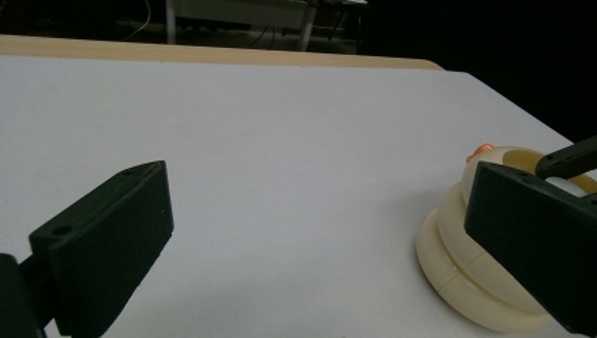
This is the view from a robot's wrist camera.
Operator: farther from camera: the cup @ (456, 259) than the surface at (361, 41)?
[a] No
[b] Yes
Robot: a
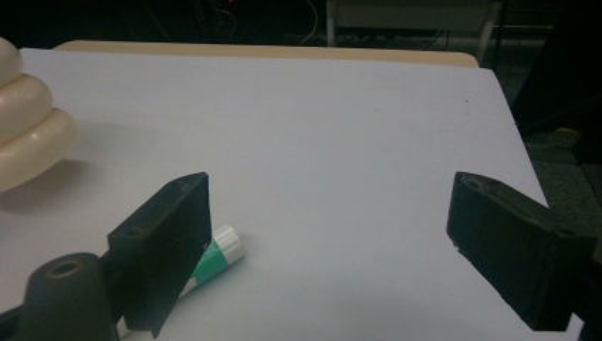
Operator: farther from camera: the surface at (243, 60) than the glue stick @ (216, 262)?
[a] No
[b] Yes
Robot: b
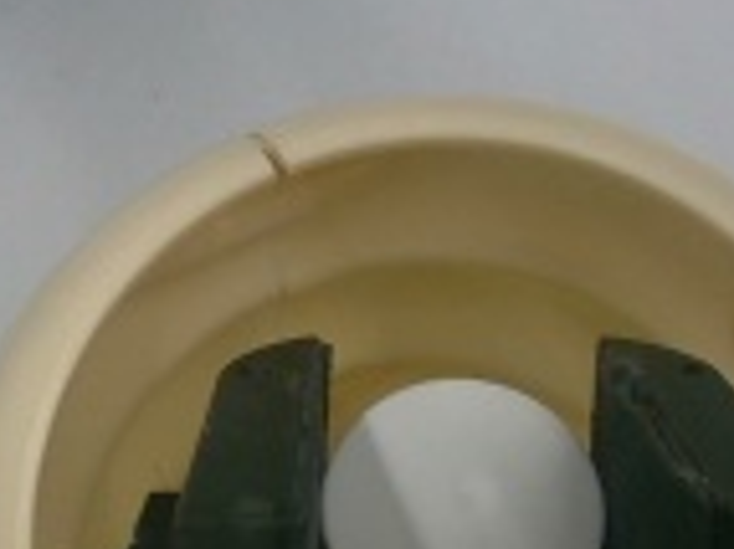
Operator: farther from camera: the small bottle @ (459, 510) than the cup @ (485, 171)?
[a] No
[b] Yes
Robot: a
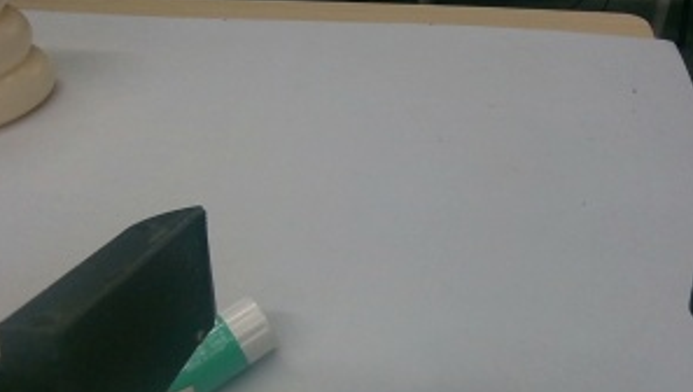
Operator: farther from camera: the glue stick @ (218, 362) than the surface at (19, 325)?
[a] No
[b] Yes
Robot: b
